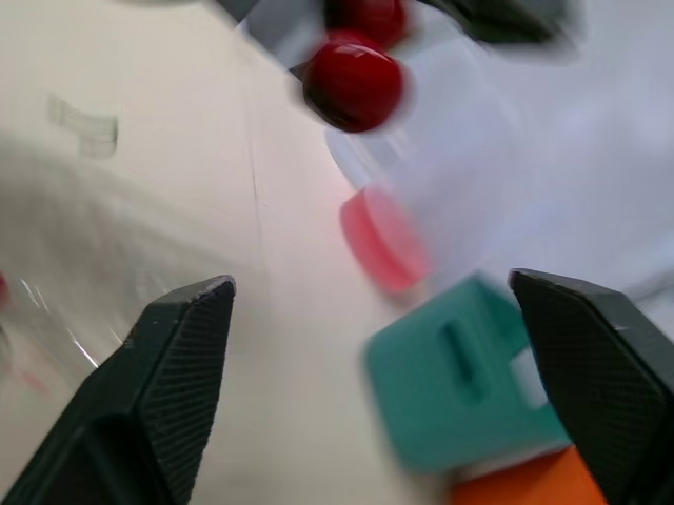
1. Is pixel <162, 469> set back farther from the camera than pixel <41, 100>?
(A) Yes (B) No
(B) No
2. I need to know which is nearer the camera, pixel <445, 375> or pixel <127, 267>.
(A) pixel <445, 375> (B) pixel <127, 267>
(B) pixel <127, 267>
3. Tell me the distance between pixel <41, 100> and pixel <77, 176>.
(A) 6.3 centimeters (B) 1.1 centimeters (C) 3.5 centimeters (D) 1.9 centimeters
(A) 6.3 centimeters
4. So which is further, pixel <77, 176> or pixel <51, 296>?
(A) pixel <77, 176> (B) pixel <51, 296>
(A) pixel <77, 176>
5. In the actual world, pixel <445, 375> is how far from pixel <162, 469>?
(A) 36.3 centimeters (B) 72.8 centimeters
(A) 36.3 centimeters
6. Tell me the distance from the viewpoint to pixel <84, 121>.
(A) 19.7 centimeters (B) 31.4 centimeters
(B) 31.4 centimeters
